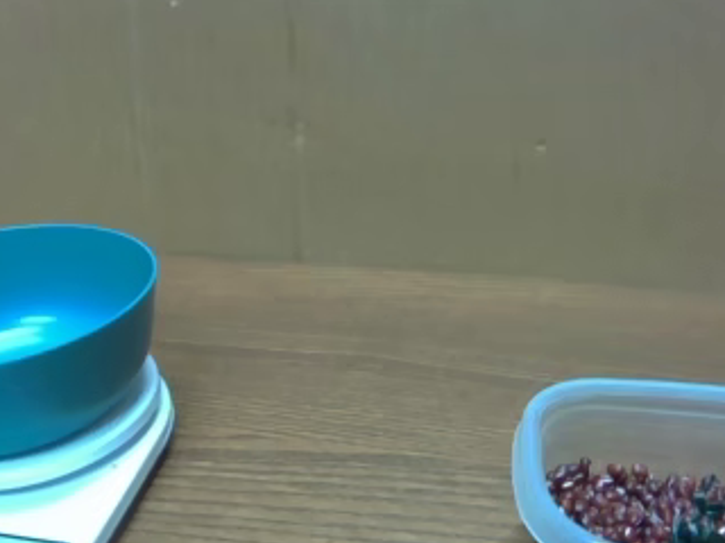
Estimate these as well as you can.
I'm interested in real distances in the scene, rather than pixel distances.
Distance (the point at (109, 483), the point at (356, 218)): 336 mm
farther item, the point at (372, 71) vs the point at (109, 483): the point at (372, 71)
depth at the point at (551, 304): 580 mm
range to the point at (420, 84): 572 mm
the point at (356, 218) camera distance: 625 mm
